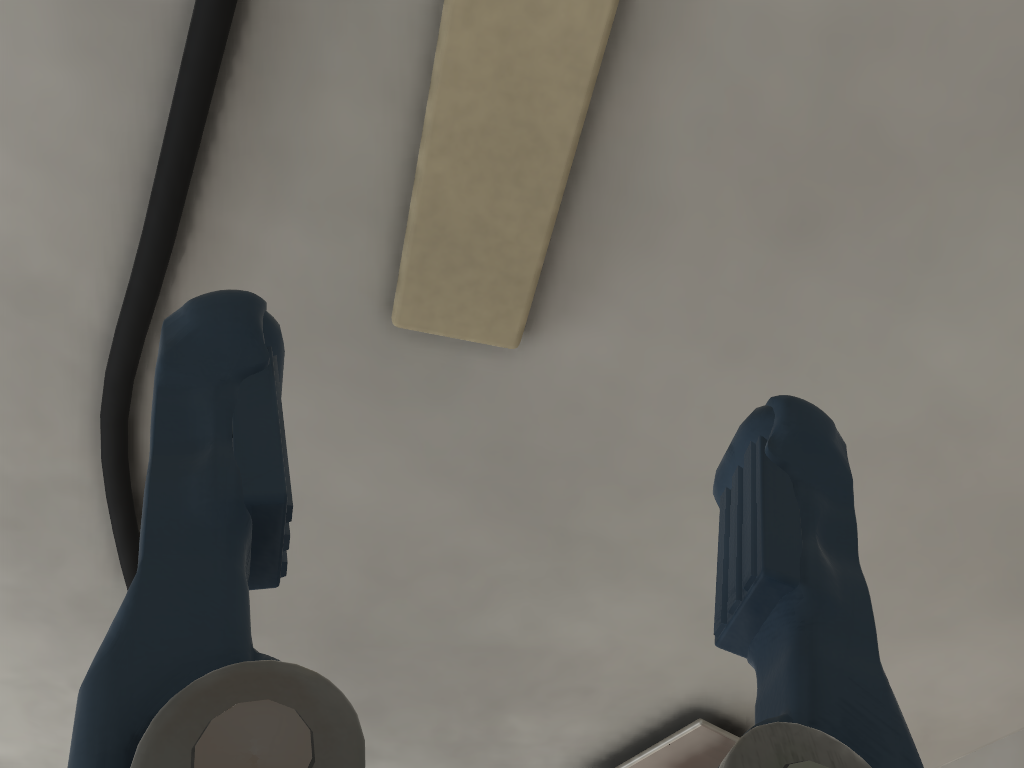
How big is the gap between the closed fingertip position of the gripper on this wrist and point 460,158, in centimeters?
12.4

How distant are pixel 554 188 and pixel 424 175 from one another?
4.0cm

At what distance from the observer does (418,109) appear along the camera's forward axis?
22.3 centimetres

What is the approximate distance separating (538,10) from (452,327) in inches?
4.05

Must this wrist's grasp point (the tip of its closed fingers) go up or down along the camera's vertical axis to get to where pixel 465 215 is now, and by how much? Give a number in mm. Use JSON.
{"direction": "up", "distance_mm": 55}

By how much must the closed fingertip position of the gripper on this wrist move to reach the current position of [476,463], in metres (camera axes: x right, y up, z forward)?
(-0.015, -0.030, 0.183)

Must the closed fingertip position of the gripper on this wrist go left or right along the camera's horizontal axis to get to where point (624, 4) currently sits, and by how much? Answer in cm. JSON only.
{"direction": "right", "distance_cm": 3.1}

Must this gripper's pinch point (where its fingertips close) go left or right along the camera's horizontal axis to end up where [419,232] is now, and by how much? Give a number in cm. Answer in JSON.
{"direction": "left", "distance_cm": 3.0}

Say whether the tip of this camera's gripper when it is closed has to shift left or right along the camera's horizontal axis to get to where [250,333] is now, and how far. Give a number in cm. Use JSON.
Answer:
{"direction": "left", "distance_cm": 3.6}

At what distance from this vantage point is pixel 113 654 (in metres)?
0.066

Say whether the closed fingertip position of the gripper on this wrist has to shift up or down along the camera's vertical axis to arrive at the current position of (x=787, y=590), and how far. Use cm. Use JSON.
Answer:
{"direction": "down", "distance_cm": 2.3}

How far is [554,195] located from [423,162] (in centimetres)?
4.1

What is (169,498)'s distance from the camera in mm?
81

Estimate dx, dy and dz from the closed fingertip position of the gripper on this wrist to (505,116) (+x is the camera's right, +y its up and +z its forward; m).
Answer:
(-0.002, 0.080, 0.094)

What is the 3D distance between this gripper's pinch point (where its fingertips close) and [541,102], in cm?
12.4

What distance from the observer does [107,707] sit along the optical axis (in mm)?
62

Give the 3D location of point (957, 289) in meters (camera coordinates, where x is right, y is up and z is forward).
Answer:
(0.156, 0.033, 0.262)

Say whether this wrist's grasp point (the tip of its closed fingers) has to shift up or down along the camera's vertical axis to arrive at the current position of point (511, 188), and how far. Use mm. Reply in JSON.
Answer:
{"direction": "up", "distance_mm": 62}

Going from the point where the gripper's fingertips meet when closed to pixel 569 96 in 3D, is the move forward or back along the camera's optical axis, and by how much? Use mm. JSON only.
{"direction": "forward", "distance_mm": 91}

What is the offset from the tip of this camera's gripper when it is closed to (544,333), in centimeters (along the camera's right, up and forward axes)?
(1.1, 2.0, 14.7)
